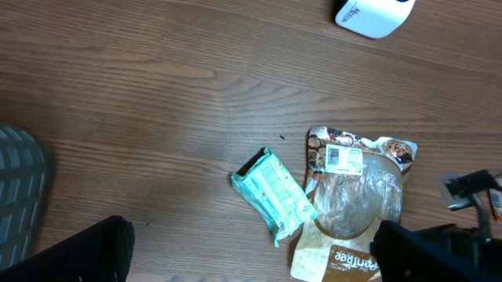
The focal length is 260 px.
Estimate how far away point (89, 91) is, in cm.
32.3
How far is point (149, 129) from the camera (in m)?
0.337
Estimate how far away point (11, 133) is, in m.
0.257
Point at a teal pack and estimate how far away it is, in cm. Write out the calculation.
Pixel: (267, 186)
Edges: (255, 208), (294, 180)
Span in the image = √((294 - 255)² + (208 - 180)²) = 48 px
Actual span ≈ 6.5 cm
Depth = focal length · actual span / span in the image = 260 · 6.5 / 48 = 35.2 cm
